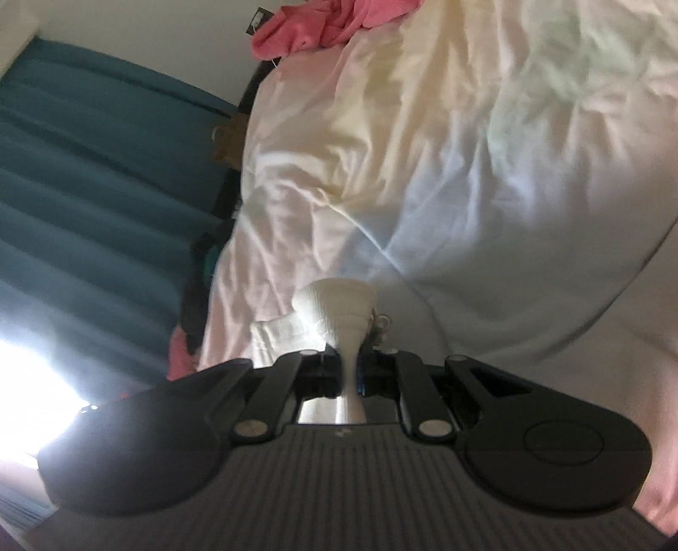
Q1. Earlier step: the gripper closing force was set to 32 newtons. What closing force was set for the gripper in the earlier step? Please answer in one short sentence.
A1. The gripper closing force was set to 32 newtons.

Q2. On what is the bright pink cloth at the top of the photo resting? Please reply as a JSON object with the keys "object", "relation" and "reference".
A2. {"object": "bright pink cloth", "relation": "on", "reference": "pastel bedsheet"}

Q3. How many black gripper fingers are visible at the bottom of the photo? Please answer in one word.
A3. Two

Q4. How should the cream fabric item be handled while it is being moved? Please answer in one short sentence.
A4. Hold it firmly but gently, and lift it slowly so that the fabric is not stretched or snagged.

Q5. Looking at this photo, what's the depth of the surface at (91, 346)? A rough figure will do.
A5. about 104 cm

